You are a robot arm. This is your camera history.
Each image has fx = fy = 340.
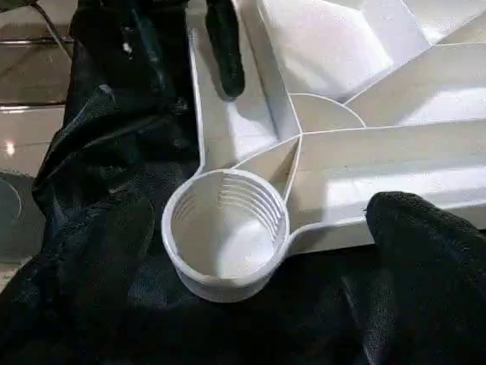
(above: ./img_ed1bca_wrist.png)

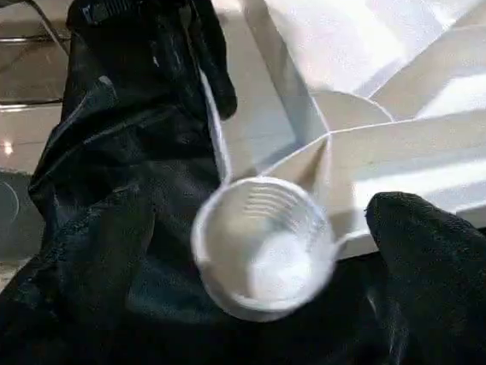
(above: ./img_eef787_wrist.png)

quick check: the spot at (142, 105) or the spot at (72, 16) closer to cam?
spot at (142, 105)

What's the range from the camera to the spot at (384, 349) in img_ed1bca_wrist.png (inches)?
5.7

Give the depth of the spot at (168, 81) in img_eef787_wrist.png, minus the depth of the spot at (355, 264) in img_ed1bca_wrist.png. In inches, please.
1.6

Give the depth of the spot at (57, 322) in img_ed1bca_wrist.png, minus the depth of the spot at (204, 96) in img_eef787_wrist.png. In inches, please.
-5.3

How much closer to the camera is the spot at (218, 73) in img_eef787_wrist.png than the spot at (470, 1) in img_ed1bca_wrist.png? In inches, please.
3.9

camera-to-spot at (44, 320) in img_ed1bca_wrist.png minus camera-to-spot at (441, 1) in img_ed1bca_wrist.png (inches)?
-9.7

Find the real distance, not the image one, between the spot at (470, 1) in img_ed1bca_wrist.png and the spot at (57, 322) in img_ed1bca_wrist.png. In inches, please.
15.3

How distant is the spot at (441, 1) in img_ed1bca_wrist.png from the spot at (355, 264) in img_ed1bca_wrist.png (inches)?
11.1

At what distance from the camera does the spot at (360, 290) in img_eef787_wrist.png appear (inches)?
5.9

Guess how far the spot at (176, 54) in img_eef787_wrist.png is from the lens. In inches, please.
8.1

